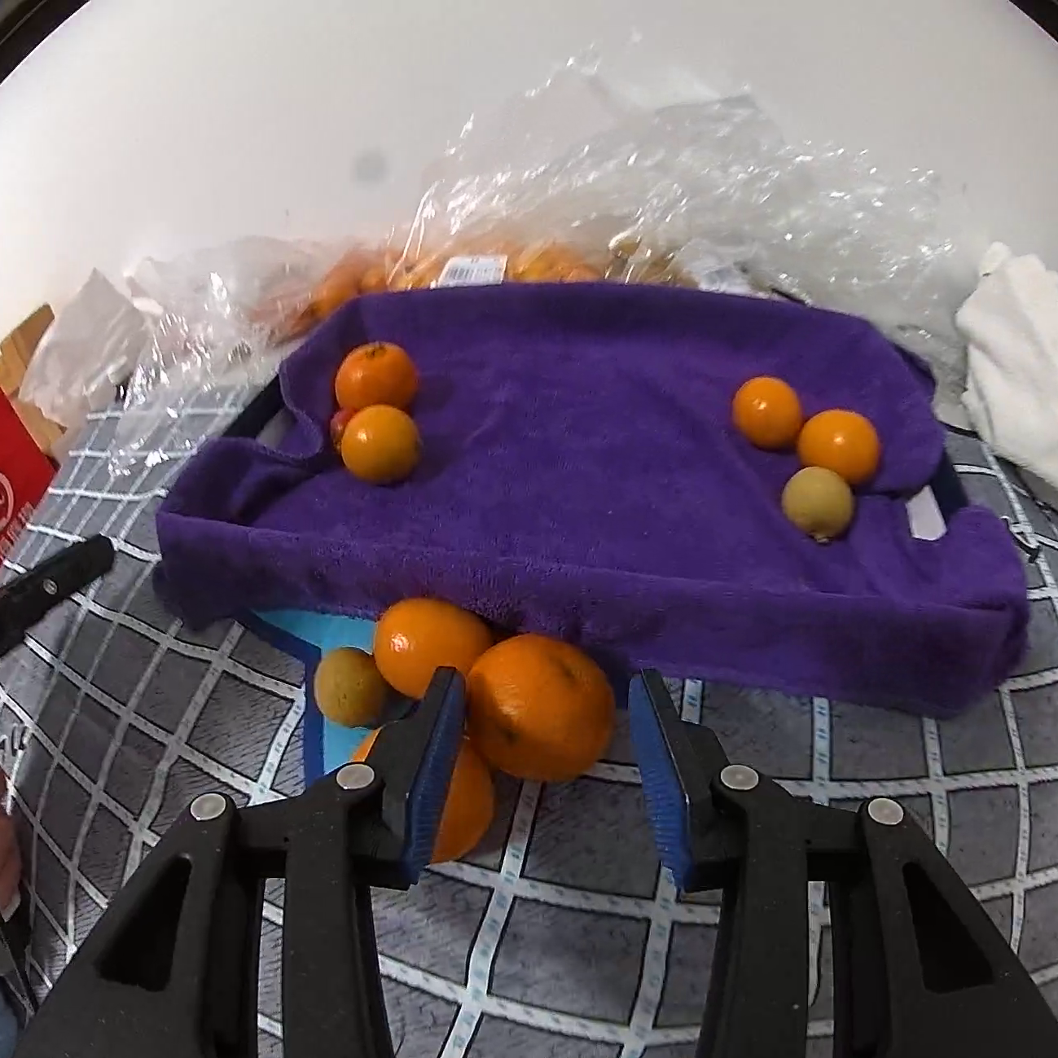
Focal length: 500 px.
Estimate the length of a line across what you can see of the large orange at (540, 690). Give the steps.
Physical size ~ 3.9 cm
Edges: (540, 634), (540, 782)
Size in pixels = 782 - 634 = 148 px
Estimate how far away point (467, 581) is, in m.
0.14
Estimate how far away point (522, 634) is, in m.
0.15
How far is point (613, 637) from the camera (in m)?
0.14
